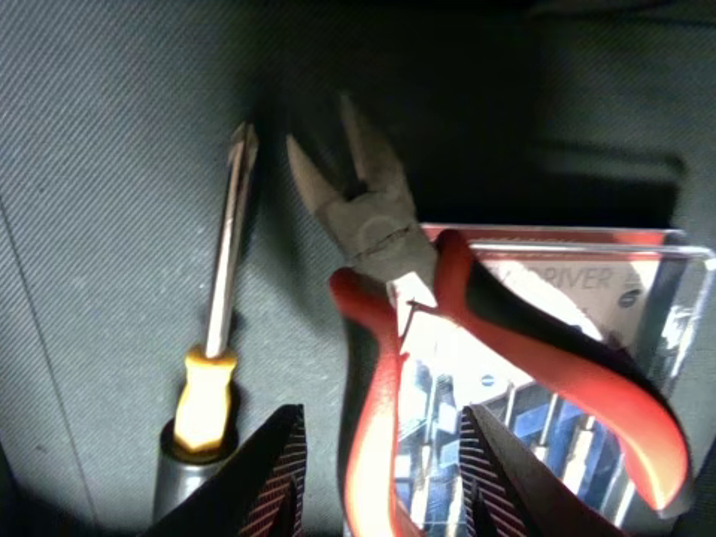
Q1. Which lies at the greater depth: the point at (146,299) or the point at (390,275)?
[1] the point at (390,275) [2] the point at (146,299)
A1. 2

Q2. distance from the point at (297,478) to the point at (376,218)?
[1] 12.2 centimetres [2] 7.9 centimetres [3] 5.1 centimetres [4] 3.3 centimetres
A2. 3

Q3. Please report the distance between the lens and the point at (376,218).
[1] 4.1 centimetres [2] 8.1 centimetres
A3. 2

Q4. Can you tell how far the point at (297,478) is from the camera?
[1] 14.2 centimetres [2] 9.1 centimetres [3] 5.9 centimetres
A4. 2

